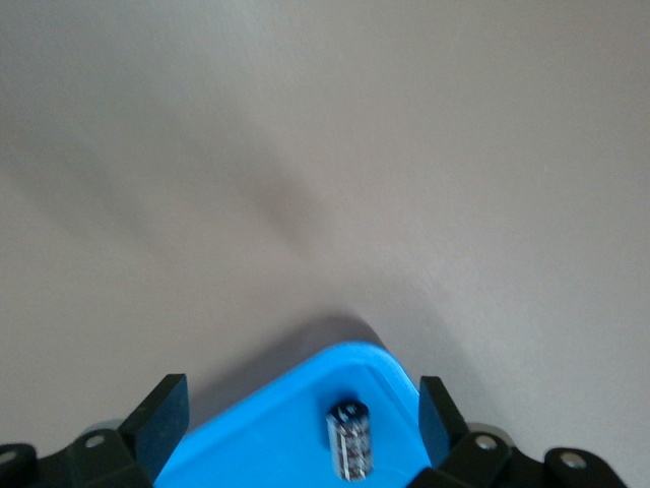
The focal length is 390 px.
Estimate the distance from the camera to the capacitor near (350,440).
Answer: about 264 millimeters
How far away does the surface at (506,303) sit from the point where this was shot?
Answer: about 281 millimeters
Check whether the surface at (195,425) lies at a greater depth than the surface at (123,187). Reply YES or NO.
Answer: YES
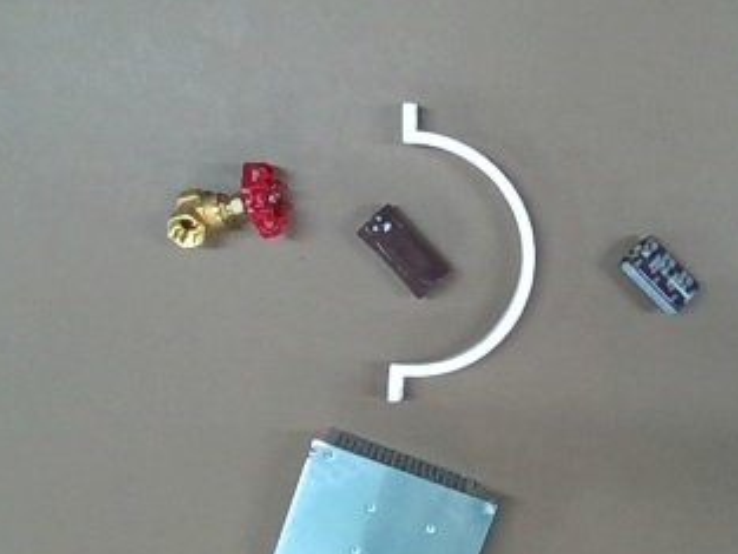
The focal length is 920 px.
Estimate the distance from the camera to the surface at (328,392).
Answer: about 642 millimeters
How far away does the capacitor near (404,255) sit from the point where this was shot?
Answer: about 601 millimeters
